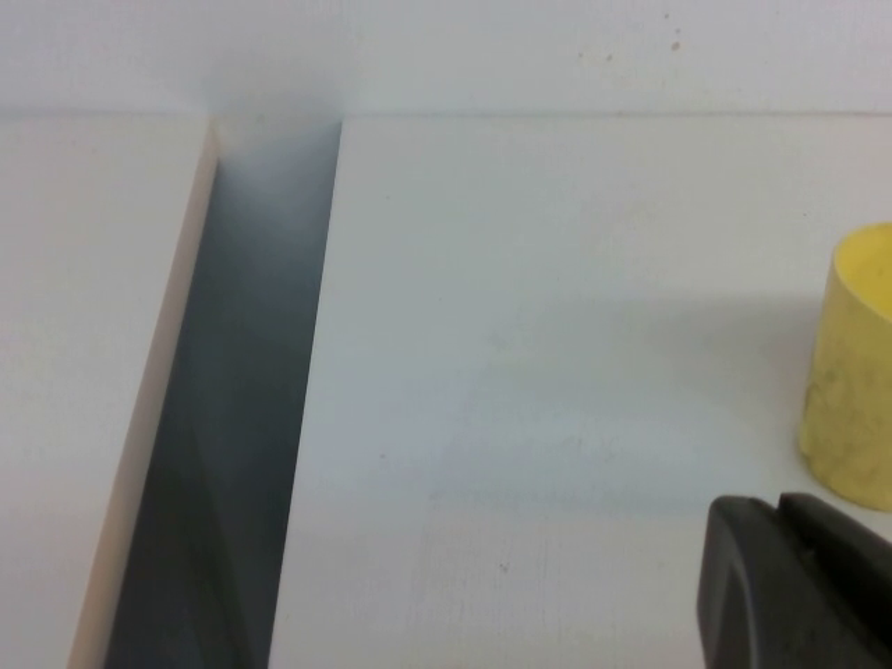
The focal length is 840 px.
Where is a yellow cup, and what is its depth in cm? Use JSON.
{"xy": [849, 364], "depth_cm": 27.8}
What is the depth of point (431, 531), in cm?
30.5
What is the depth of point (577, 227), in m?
0.462
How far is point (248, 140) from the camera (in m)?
0.580
